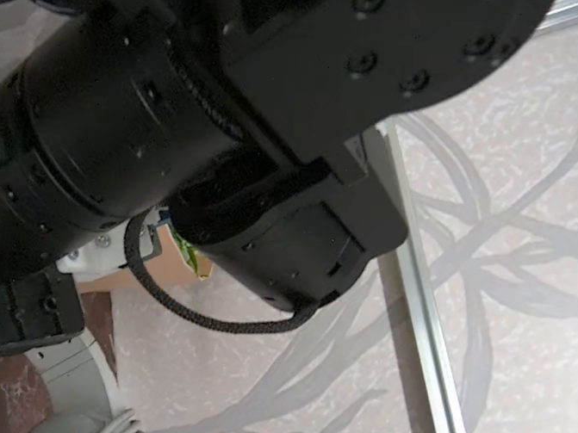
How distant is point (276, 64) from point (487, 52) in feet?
0.138

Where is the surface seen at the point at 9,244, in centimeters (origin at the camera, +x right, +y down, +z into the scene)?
(-9.2, 0.9, 17.9)

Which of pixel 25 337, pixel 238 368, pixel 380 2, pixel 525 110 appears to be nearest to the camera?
pixel 380 2

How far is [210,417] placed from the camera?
71.9 centimetres

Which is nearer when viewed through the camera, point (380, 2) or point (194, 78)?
point (380, 2)

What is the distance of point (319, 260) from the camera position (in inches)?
8.15

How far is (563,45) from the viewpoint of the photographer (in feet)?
2.650

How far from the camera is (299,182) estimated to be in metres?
0.181

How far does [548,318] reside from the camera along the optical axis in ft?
2.299

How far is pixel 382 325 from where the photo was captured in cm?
72.6

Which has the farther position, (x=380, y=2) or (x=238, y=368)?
(x=238, y=368)

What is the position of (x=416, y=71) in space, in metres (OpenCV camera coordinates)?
(0.025, -0.027, 0.132)

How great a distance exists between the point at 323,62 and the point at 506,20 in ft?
0.113

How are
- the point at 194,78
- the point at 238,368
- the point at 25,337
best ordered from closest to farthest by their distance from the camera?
the point at 194,78 < the point at 25,337 < the point at 238,368

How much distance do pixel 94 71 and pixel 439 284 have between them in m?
0.635

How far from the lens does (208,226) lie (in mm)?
196

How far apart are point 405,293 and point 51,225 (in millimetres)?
606

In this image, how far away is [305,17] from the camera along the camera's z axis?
0.389ft

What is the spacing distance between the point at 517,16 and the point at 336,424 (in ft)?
2.052

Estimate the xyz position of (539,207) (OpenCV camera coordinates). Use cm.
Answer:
(27.9, -0.2, 74.4)

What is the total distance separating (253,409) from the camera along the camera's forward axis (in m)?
0.715

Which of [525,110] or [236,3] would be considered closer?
[236,3]
